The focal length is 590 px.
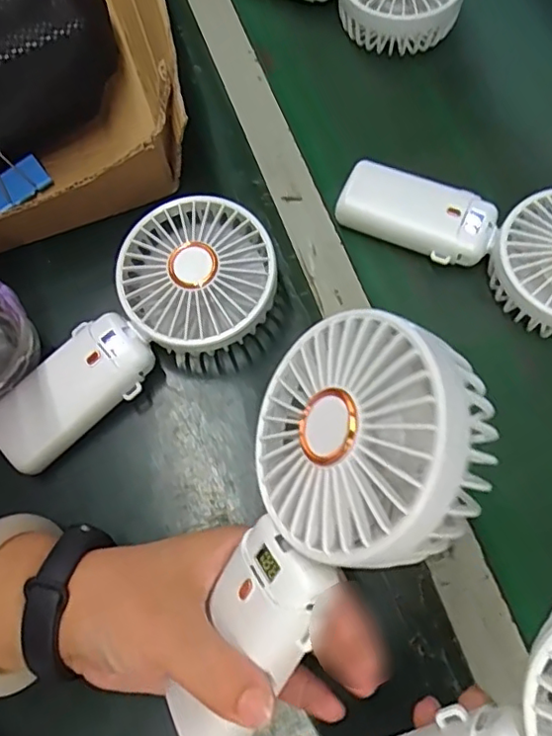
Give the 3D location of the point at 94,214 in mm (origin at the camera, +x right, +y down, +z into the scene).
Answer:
(-114, -97, 359)

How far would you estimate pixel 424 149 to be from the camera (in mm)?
422

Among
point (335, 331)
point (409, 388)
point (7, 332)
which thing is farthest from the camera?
point (7, 332)

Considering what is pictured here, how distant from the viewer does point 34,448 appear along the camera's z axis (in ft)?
1.028

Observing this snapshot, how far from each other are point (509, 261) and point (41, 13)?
327 mm

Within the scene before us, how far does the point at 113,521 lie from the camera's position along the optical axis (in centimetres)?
32.9

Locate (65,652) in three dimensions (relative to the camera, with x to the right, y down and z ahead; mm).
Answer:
(-90, 120, 258)

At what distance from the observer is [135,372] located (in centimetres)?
32.1

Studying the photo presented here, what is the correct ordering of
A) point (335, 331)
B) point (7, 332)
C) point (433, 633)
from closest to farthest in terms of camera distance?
1. point (335, 331)
2. point (433, 633)
3. point (7, 332)

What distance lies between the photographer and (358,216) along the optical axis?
0.367m

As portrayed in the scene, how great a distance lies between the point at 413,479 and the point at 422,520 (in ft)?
0.041

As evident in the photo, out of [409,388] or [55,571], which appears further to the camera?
[55,571]

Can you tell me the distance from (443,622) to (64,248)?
0.307m

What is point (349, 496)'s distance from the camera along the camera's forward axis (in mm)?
202

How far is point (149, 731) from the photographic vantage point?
304 millimetres

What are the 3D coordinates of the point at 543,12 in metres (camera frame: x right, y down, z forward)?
(0.206, -0.275, 0.445)

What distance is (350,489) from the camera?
0.203m

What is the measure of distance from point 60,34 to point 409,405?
325mm

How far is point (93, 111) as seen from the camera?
0.358m

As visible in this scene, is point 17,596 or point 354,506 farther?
point 17,596

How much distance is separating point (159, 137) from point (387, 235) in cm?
15.1

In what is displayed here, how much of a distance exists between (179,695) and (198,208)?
0.241 m
